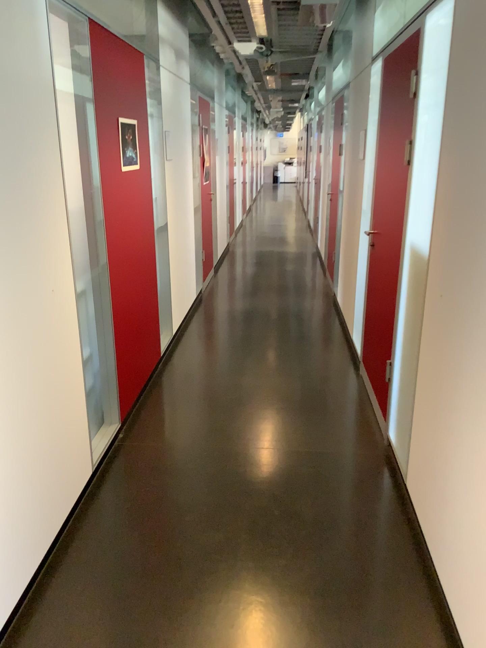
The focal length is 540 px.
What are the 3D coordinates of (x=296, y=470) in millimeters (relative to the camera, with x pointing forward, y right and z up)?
(2740, 276, -785)

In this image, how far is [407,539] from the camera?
7.46ft

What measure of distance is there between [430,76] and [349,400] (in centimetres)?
199

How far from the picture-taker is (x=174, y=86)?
441 cm

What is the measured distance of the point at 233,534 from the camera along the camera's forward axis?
2.29 m

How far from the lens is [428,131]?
2301mm

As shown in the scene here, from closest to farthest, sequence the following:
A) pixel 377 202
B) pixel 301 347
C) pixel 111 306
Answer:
pixel 111 306
pixel 377 202
pixel 301 347

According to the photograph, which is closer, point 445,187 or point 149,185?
point 445,187

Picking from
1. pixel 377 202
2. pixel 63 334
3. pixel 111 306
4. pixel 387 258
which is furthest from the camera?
pixel 377 202

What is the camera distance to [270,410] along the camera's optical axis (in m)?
3.37

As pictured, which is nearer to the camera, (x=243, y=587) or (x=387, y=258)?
(x=243, y=587)

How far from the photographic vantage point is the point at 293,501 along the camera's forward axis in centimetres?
251

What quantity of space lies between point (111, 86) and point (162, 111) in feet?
4.57

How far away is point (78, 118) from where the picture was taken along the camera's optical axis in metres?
2.39

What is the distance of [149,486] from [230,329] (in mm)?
2349

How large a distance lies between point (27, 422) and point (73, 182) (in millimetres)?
1069

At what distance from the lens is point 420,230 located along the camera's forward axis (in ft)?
7.79

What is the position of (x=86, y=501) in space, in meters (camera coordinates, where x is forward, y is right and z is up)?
(2.48, -0.72, -0.85)

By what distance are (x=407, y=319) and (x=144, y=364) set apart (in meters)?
1.82

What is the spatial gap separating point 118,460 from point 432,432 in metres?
1.60

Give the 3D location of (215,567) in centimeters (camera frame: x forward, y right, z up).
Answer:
(210, -10, -98)

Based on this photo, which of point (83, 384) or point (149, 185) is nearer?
point (83, 384)

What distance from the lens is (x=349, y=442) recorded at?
2.99 m
